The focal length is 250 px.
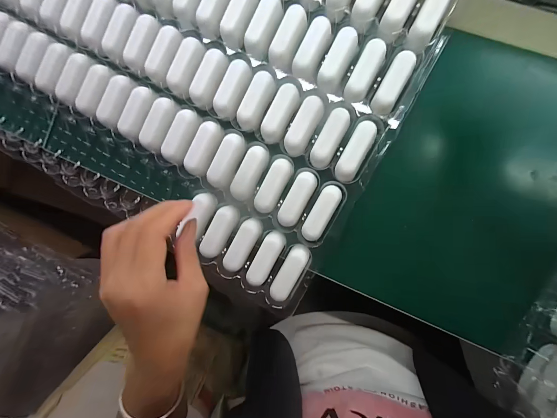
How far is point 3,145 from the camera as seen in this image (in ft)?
1.013

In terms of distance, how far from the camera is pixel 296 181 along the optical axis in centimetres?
26.8

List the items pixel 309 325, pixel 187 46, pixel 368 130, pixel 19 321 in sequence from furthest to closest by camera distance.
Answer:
pixel 19 321 → pixel 309 325 → pixel 187 46 → pixel 368 130

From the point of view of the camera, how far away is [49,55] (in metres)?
0.299

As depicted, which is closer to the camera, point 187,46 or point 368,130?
point 368,130

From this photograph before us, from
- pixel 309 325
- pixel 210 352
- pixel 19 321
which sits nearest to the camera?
pixel 309 325

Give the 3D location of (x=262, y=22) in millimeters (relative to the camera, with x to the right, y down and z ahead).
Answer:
(-17, -199, 269)

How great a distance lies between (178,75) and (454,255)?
436 mm

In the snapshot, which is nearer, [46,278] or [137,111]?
[137,111]

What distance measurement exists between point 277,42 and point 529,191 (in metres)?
0.340

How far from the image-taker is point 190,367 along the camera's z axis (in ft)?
2.269

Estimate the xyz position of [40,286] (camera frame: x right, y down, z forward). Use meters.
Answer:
(-0.574, 0.187, 0.607)

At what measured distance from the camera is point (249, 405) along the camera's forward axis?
26.8 cm

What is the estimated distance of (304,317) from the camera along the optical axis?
405 mm

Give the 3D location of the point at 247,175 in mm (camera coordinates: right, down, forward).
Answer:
(-34, -36, 276)

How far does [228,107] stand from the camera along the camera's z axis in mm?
277

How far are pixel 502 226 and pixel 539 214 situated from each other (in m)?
0.038

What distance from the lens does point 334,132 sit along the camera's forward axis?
0.839 ft

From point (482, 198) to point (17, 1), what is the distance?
0.643 m

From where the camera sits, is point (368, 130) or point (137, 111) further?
point (137, 111)

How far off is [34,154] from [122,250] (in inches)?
10.26

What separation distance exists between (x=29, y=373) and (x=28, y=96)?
65.9cm

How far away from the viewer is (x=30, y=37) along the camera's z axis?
301 mm
